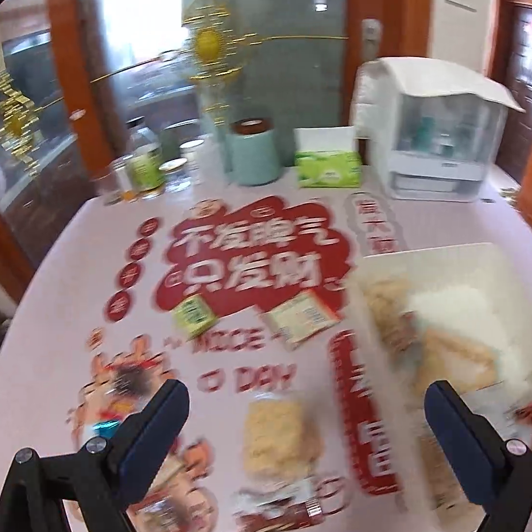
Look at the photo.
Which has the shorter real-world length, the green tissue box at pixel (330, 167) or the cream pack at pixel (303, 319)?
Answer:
cream pack
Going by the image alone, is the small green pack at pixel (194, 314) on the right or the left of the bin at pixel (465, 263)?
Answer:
left
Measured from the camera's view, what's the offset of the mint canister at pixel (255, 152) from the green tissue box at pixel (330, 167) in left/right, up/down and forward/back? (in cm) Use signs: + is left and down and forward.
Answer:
(+15.3, -3.0, -1.3)
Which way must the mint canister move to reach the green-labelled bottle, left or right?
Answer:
left
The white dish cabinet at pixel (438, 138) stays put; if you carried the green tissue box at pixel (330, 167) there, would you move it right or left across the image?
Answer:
right
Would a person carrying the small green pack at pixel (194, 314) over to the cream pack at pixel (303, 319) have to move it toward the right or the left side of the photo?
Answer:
right
